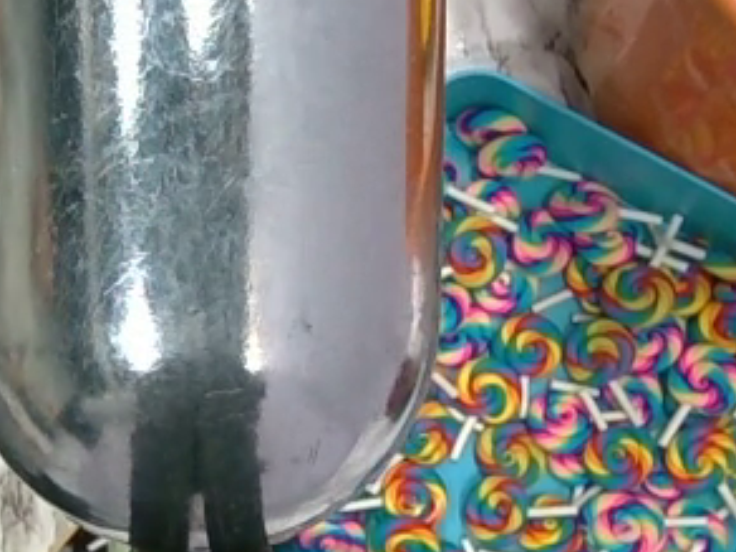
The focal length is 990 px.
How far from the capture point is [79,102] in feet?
0.313

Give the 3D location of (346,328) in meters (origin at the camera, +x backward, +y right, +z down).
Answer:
(-0.100, -0.002, 0.005)

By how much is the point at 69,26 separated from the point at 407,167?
0.118 ft

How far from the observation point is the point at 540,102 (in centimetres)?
35.2

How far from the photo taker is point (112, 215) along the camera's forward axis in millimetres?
95

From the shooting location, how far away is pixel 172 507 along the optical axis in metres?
0.101

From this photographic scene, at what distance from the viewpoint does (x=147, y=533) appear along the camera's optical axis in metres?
0.105

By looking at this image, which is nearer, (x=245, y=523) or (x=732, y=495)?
(x=245, y=523)

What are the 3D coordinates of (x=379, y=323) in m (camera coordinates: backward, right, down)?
(-0.103, 0.001, 0.005)

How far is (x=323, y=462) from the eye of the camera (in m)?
0.102

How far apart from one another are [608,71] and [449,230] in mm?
76

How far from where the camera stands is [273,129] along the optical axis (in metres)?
0.096

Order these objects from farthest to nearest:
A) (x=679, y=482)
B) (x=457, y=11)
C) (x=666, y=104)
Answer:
(x=457, y=11)
(x=679, y=482)
(x=666, y=104)

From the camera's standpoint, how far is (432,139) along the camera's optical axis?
4.33 inches

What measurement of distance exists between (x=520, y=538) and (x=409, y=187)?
28.9 cm

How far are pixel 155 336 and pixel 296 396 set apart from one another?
1.5cm

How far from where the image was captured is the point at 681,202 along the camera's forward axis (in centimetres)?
36.7

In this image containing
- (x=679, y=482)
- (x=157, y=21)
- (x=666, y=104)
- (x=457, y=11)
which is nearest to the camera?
(x=157, y=21)

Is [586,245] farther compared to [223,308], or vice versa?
[586,245]

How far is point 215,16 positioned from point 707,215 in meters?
0.301

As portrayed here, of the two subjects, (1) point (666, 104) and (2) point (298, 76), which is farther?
(1) point (666, 104)

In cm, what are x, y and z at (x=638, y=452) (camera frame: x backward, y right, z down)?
(-37.3, 9.9, 6.6)

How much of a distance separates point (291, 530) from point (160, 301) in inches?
1.28
